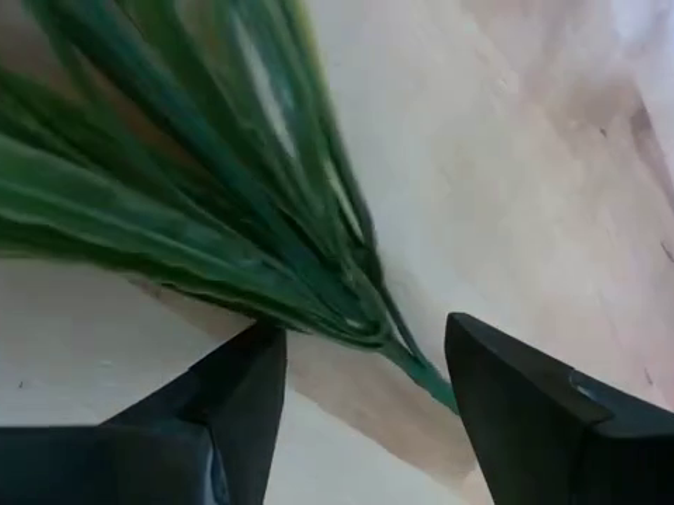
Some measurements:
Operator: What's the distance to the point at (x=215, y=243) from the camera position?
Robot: Its depth is about 9.7 centimetres.
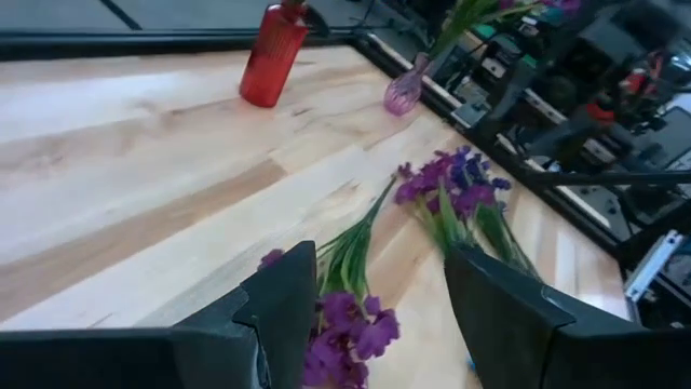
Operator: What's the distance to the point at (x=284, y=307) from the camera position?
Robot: Its depth is about 7.1 centimetres.
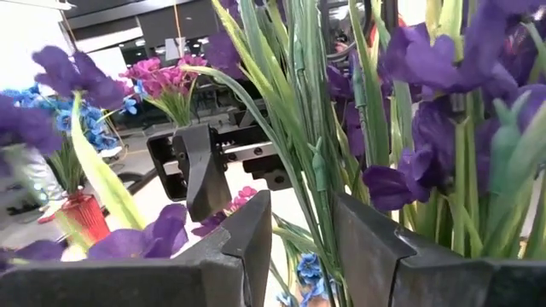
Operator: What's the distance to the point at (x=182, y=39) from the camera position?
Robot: Its depth is about 448.7 centimetres.
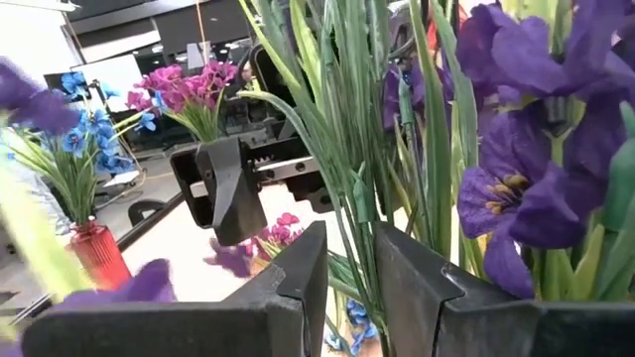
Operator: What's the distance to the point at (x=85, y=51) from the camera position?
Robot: Its depth is about 476.0 centimetres.
